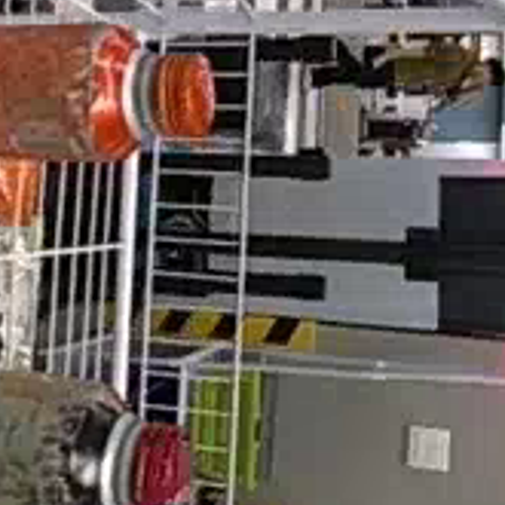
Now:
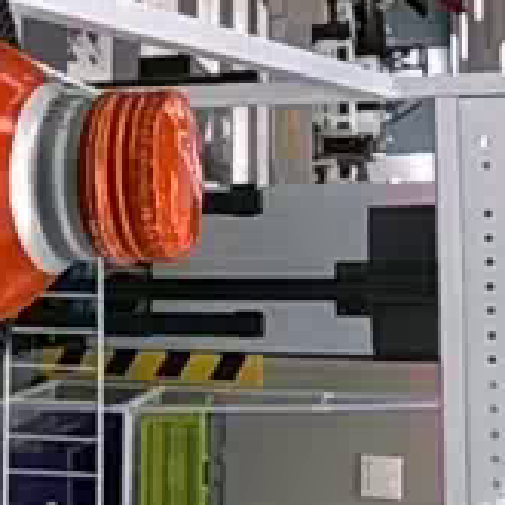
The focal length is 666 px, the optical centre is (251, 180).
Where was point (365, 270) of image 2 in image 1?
[437, 237]
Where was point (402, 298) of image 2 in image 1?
[474, 267]
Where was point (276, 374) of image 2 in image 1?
[329, 342]
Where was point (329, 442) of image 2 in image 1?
[379, 409]
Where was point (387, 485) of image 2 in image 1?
[433, 457]
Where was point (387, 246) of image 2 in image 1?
[460, 215]
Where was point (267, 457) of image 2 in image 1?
[315, 422]
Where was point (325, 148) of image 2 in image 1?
[370, 131]
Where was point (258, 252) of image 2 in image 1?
[319, 220]
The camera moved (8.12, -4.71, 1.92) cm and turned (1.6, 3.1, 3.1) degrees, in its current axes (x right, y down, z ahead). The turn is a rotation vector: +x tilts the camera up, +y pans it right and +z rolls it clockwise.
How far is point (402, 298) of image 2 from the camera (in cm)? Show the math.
In image 1: (474, 267)
Lens distortion: small
Without the rotation = (474, 267) rotated by (-1.6, -3.1, -3.1) degrees = (440, 273)
Parallax in x = 440 − 402 = 38 px
Pixels from centre = 440 − 251 = 189 px
Depth = (focal length × move right − pixels from centre × move ahead) ÷ parallax = (666 × 8.12 − 189 × 1.92) ÷ 38 = (5407.92 − 362.88) ÷ 38 = 5045.04 ÷ 38 = 132.8 cm
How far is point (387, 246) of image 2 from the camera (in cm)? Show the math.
In image 1: (460, 215)
Lens distortion: small
Without the rotation = (460, 215) rotated by (-1.6, -3.1, -3.1) degrees = (423, 223)
Parallax in x = 423 − 387 = 36 px
Pixels from centre = 423 − 251 = 172 px
Depth = (focal length × move right − pixels from centre × move ahead) ÷ parallax = (666 × 8.12 − 172 × 1.92) ÷ 36 = (5407.92 − 330.24) ÷ 36 = 5077.68 ÷ 36 = 141.0 cm
